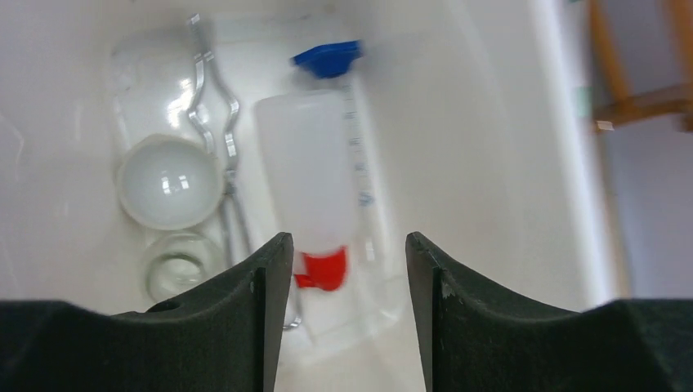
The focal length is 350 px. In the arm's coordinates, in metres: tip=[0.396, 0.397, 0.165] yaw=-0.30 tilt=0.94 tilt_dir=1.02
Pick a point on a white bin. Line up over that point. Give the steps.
White bin: pixel (475, 143)
Spot straight below the gripper: (303, 224)
Offset right in the image ≈ 0.079 m
Offset up in the image ≈ 0.048 m
Image right, in the arm's axes = (cos(yaw), sin(yaw)) = (cos(-0.30), sin(-0.30)) = (0.955, -0.296)
Image up, in the arm's axes = (-sin(yaw), cos(yaw)) = (0.296, 0.955)
Move = offset right × image right + offset up × image up = 0.079 × (0.955, -0.296) + 0.048 × (0.296, 0.955) = (0.090, 0.022) m
Target = tip + move = (0.396, 0.397) + (0.090, 0.022) = (0.486, 0.419) m
Distance to move = √(0.090² + 0.022²) = 0.093 m
Lined up before the move (within 0.02 m)? 0.093 ≥ 0.02, so no
